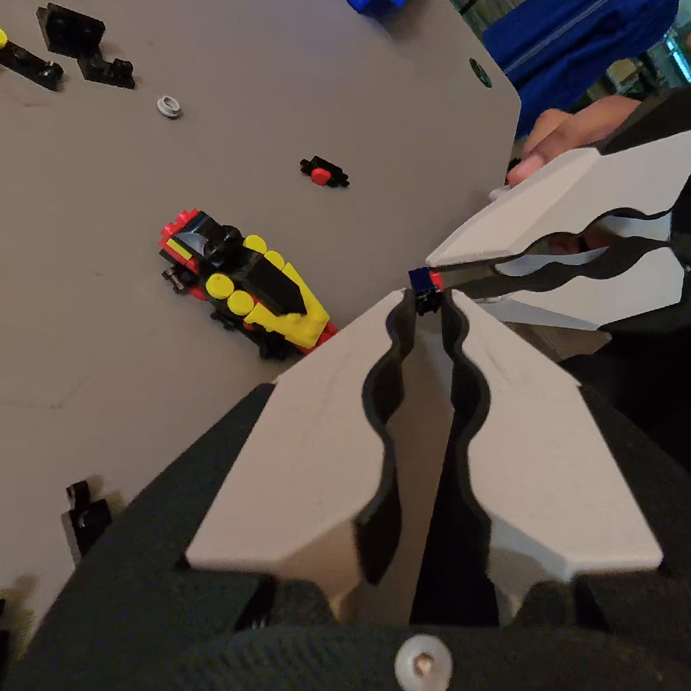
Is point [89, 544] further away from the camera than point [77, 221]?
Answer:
No
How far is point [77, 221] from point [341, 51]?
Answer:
Roughly 223 millimeters
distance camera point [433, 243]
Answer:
Roughly 289 millimeters
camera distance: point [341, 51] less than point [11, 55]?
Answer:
No
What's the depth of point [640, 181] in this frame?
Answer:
Roughly 147 millimeters
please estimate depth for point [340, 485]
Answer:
Roughly 76 millimeters
